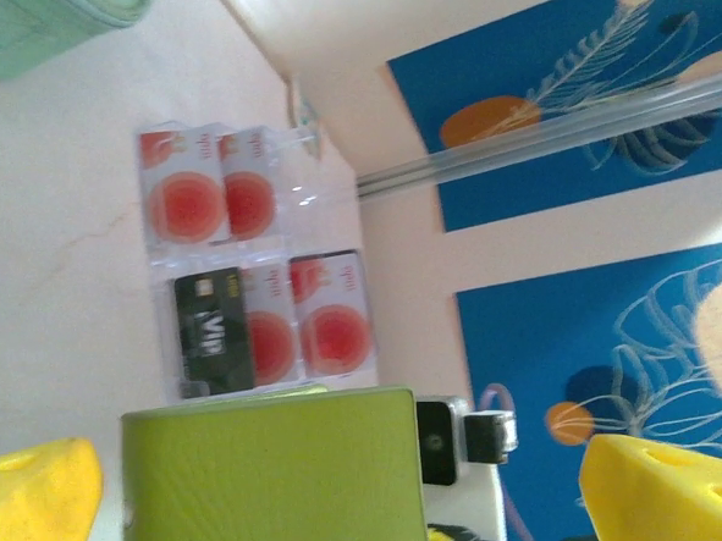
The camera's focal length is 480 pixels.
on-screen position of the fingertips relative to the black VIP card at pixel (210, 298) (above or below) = Below.
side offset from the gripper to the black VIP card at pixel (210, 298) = Left by 9cm.
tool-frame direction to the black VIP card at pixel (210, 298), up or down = Down.
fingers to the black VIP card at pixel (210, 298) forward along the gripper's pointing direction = 23cm.
